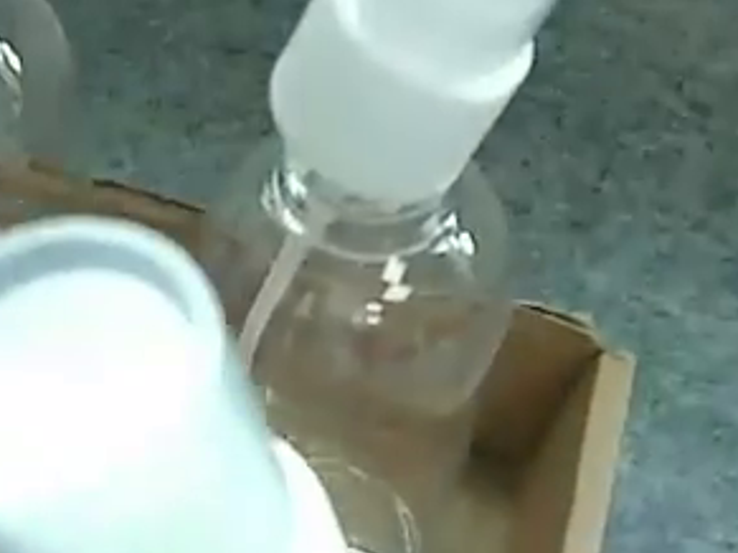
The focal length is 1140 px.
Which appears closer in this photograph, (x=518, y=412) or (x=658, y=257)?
(x=518, y=412)

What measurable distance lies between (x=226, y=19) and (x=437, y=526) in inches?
6.09

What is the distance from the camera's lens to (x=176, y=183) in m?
0.266

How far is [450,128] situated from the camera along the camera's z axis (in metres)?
0.117

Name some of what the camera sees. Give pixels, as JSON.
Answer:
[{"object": "clear plastic bottle", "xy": [102, 485]}]

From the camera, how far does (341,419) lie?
0.155m

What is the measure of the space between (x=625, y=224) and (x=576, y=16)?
0.075 m

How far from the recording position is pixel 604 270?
0.861ft

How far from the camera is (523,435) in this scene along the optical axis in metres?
0.218

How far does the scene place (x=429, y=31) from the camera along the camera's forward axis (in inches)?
4.32

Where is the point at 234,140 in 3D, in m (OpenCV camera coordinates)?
(-0.032, -0.032, 0.277)

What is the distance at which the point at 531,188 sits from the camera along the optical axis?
0.907 ft

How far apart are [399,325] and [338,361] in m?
0.010

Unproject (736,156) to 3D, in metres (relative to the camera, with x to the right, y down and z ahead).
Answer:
(0.088, -0.028, 0.291)

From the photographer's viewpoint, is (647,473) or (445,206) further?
(647,473)

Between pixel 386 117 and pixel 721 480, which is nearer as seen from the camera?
pixel 386 117

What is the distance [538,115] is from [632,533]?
0.116 metres

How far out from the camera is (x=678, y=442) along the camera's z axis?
0.235m
